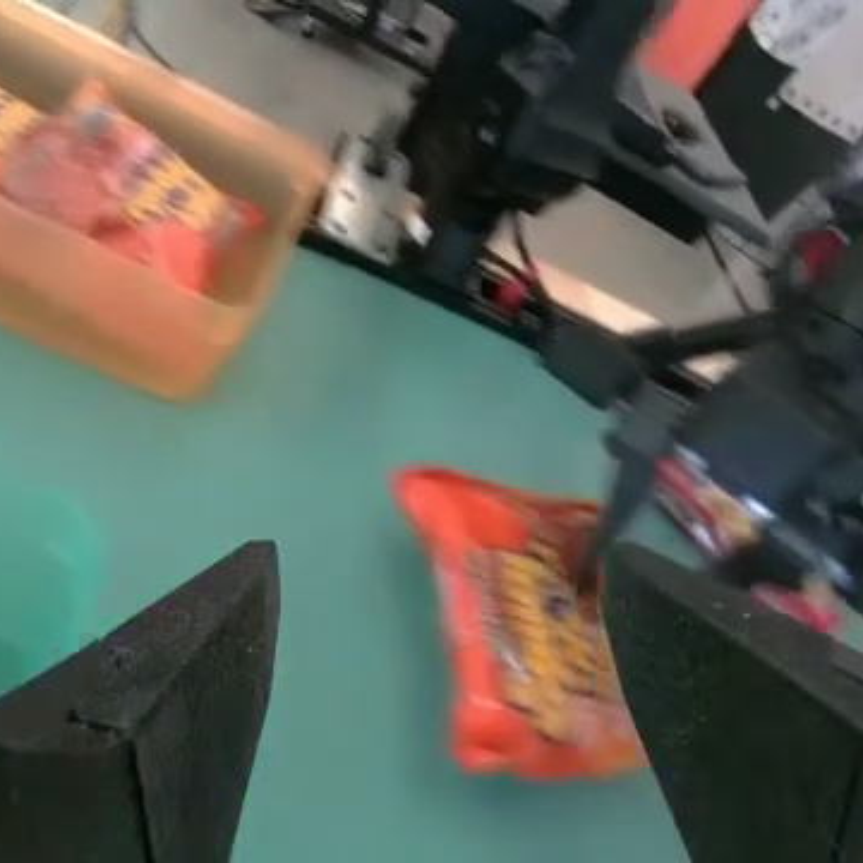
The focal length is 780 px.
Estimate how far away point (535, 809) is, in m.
0.297
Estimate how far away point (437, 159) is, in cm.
50.2
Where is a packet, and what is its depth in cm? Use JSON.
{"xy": [540, 708], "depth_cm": 28.7}
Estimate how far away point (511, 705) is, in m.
0.280
